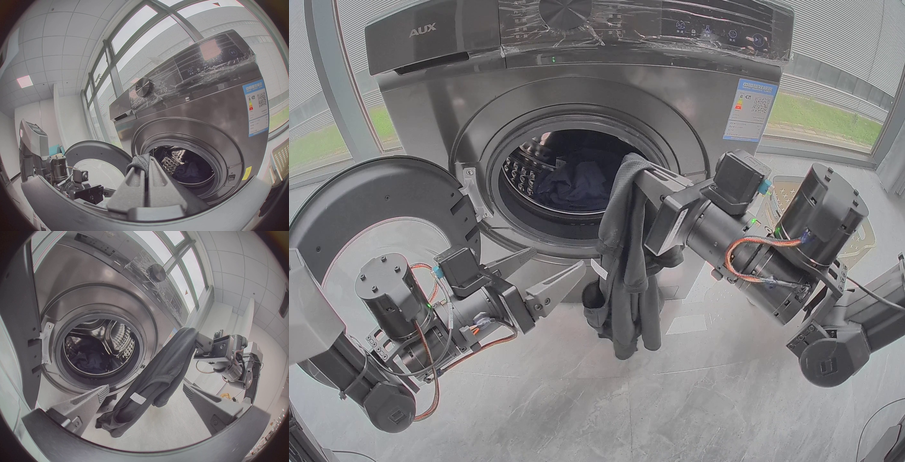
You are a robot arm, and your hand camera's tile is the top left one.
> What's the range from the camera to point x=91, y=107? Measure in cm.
Around 301.8cm.
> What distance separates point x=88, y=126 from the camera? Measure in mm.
Around 3084mm.
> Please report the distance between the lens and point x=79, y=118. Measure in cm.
Around 300.5cm.
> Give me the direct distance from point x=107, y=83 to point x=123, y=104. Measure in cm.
Around 185.8cm.
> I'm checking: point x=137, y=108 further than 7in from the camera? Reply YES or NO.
YES.
